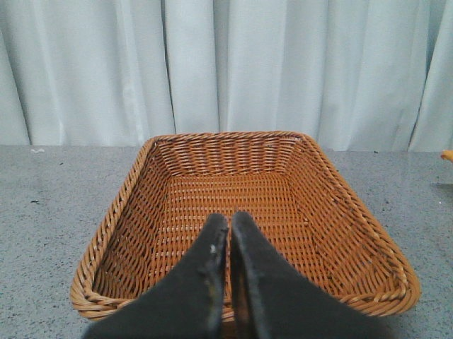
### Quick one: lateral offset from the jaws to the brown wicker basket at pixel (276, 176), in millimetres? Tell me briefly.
Roughly 77 millimetres right.

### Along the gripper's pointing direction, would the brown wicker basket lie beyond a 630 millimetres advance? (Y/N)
N.

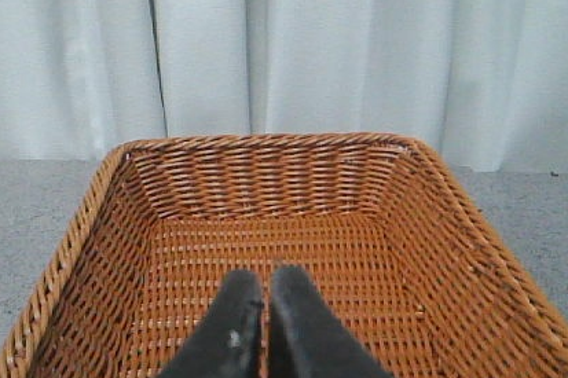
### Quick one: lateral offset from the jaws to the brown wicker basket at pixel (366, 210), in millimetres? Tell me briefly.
Roughly 86 millimetres right.

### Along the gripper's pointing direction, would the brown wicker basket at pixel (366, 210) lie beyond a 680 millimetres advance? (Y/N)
N.

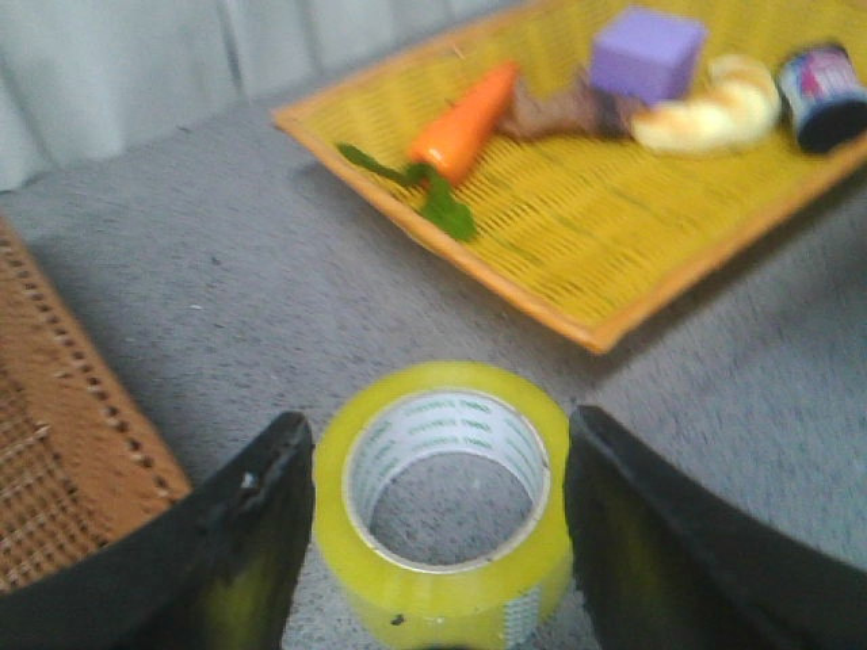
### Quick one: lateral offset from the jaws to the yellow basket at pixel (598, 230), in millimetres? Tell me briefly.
Roughly 108 millimetres right.

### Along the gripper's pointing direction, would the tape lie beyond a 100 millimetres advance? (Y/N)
Y.

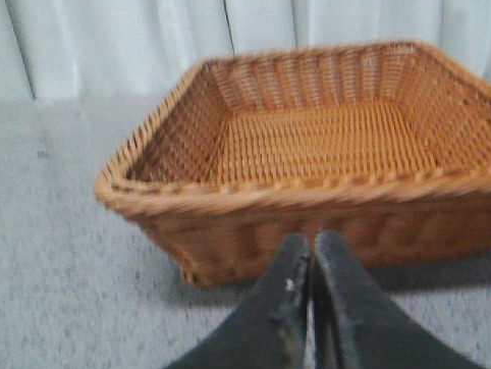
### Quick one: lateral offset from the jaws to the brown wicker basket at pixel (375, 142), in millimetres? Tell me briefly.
Roughly 62 millimetres right.

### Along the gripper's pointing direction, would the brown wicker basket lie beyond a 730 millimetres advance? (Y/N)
N.

